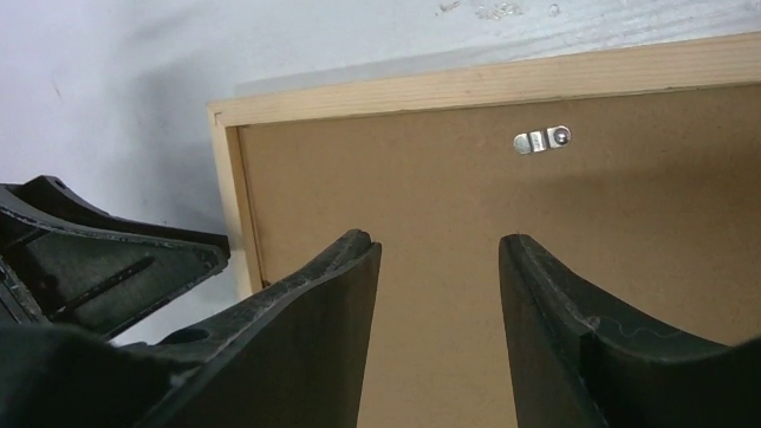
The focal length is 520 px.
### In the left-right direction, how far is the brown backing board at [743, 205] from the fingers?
right by 0.10 metres

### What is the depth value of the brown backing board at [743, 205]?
about 0.17 metres

